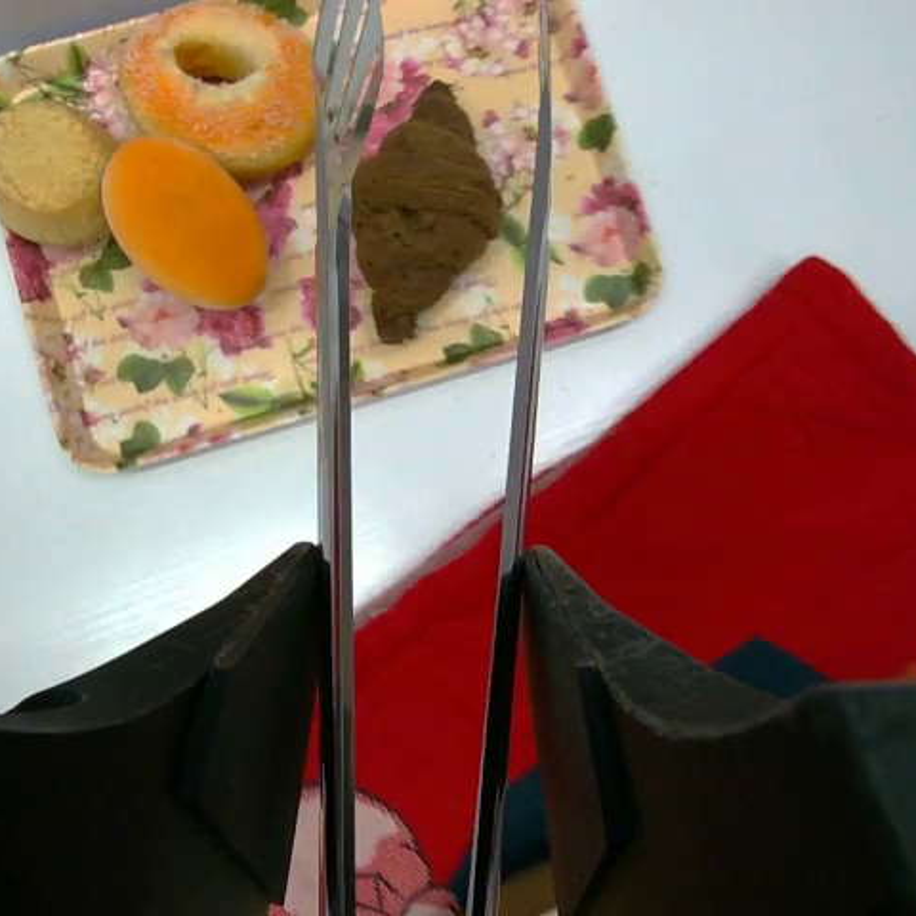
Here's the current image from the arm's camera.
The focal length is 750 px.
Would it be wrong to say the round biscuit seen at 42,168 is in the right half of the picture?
yes
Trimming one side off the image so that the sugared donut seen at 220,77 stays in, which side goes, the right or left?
right
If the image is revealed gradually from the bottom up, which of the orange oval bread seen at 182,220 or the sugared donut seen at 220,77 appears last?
the sugared donut
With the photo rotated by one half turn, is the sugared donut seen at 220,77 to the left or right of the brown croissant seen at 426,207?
right
